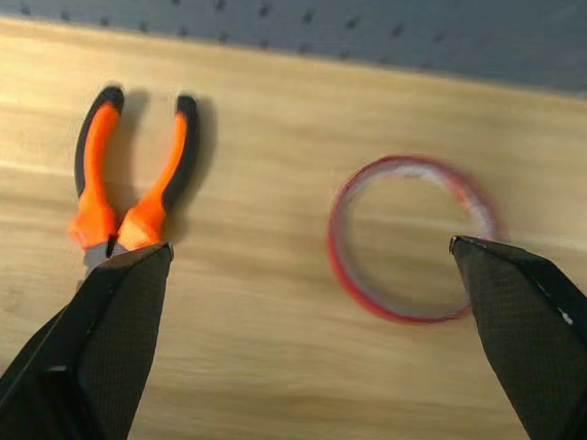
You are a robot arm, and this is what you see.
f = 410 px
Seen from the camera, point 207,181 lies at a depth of 0.216 m.
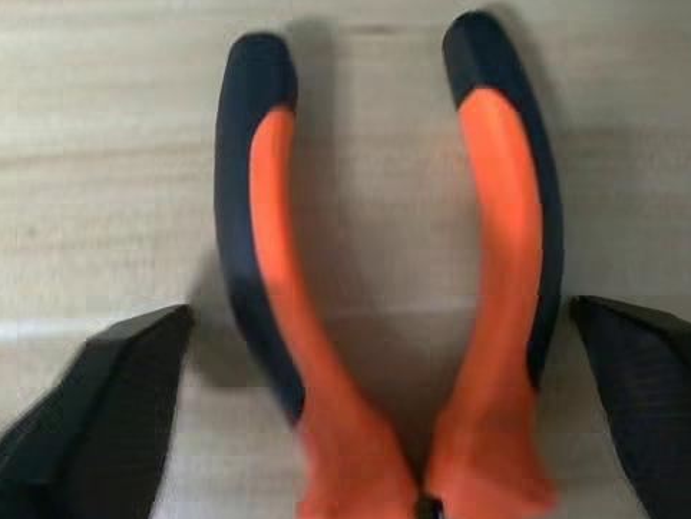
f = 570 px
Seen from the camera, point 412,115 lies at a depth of 0.114 m.
